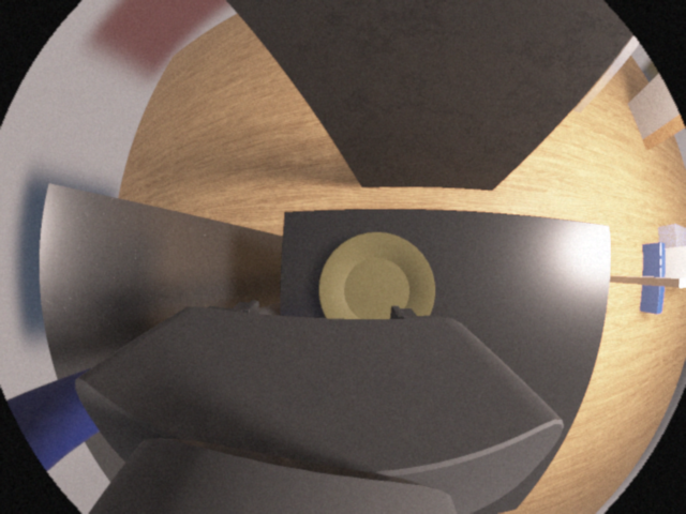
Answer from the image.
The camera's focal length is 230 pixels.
depth check: the point at (197, 214) vs the point at (436, 225), which is farther
A. the point at (197, 214) B. the point at (436, 225)
A
Checking: how far is the plate at (375, 278) from my camera right now?
A. 0.588 metres B. 0.415 metres
B
Find the distance between the point at (283, 107) and the camera.
A. 1.542 metres B. 0.331 metres C. 3.328 metres D. 0.714 metres
A
depth of the point at (597, 244)
A. 0.278 metres B. 0.183 metres C. 0.422 metres
A
